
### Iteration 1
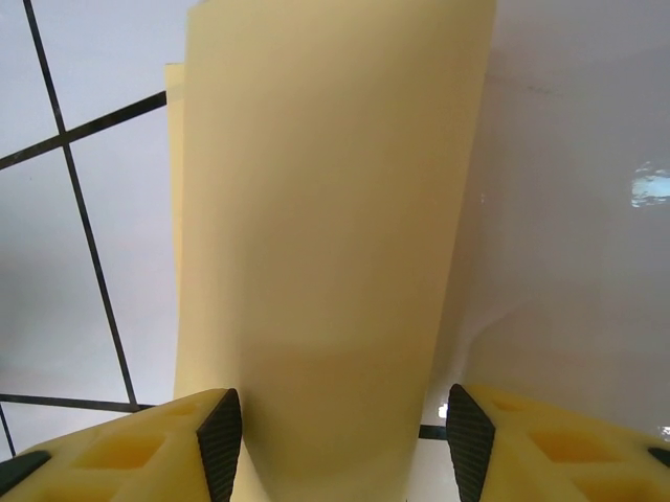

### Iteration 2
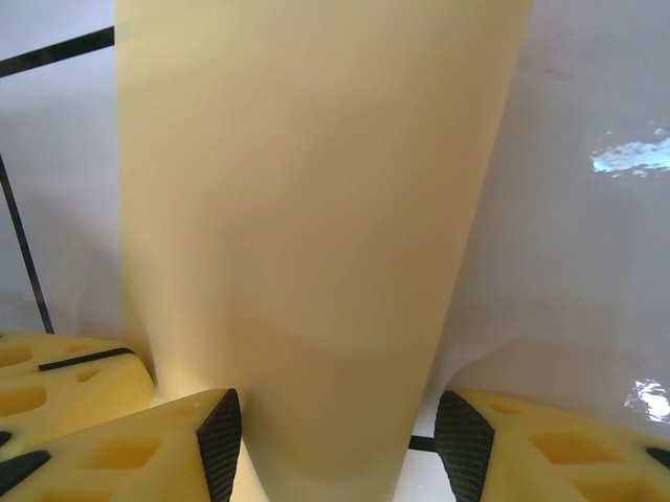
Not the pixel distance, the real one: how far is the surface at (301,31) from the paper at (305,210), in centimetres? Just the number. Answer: 3.5
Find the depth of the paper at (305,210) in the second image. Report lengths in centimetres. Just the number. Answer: 8.9
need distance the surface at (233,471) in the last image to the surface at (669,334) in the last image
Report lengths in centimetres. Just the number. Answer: 9.0
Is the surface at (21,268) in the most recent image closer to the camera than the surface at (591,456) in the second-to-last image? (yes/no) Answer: no
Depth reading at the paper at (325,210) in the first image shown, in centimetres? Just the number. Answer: 9.5
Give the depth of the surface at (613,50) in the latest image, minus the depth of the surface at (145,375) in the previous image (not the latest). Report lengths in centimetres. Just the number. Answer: -8.3
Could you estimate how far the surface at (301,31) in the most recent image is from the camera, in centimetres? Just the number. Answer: 8.0
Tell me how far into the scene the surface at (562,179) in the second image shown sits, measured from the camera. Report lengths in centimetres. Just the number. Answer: 7.1
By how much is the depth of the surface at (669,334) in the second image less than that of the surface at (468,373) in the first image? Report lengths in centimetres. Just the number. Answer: 2.5
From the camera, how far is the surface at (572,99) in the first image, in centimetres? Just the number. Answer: 7.8
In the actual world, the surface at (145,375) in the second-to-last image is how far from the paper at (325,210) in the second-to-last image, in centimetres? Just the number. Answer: 9.9
